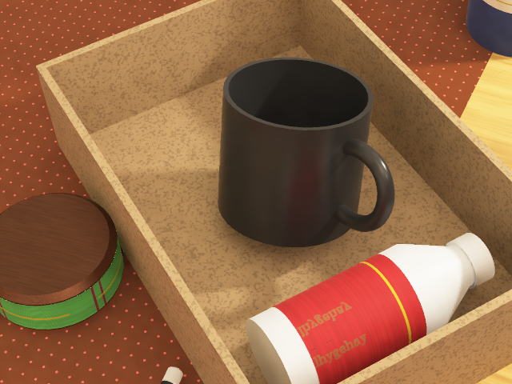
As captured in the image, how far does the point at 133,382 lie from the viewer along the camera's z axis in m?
0.583

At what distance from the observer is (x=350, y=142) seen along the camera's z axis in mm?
572

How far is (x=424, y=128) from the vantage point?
636 millimetres

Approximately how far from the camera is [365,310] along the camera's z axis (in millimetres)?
540

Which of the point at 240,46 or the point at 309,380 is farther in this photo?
the point at 240,46

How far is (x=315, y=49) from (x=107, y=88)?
15.6 cm

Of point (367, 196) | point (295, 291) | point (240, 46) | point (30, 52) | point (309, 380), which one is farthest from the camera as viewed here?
point (30, 52)

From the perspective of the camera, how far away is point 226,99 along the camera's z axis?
584mm

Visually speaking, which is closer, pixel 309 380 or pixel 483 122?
pixel 309 380

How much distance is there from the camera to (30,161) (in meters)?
0.699

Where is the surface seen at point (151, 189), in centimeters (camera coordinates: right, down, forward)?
(-7.0, -0.2, 67.3)

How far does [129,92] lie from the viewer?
0.700m

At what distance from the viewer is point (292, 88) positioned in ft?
2.105

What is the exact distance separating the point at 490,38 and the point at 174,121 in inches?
9.44

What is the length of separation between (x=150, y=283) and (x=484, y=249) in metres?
0.196

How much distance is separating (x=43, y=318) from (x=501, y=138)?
32.8cm

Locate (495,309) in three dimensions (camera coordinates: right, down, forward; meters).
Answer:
(0.122, 0.060, 0.515)
